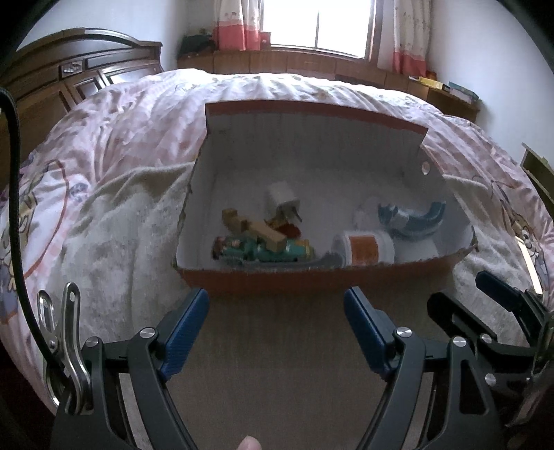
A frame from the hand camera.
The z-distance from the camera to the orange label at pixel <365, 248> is 14.9 cm.
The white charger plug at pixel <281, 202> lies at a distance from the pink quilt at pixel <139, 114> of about 50.6 cm.
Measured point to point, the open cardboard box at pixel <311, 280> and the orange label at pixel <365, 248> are 4.7 cm apart.
